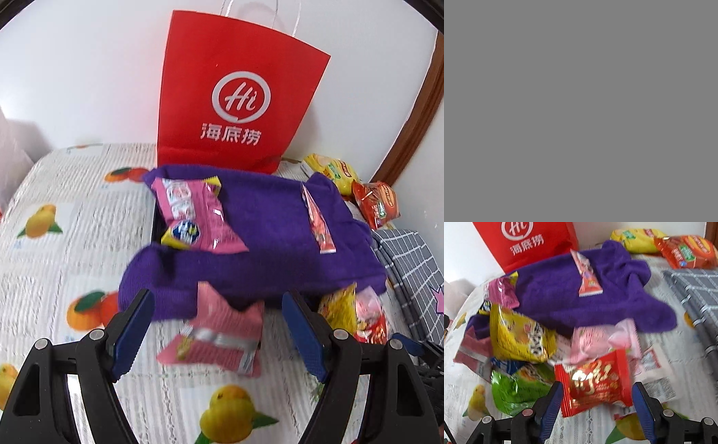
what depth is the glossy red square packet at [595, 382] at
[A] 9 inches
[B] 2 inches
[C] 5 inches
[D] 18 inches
[C] 5 inches

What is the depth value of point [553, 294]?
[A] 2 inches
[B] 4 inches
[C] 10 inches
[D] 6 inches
[C] 10 inches

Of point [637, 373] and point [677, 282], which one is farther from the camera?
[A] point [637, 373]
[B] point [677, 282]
[B] point [677, 282]

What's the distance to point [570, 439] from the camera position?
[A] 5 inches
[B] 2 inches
[A] 5 inches

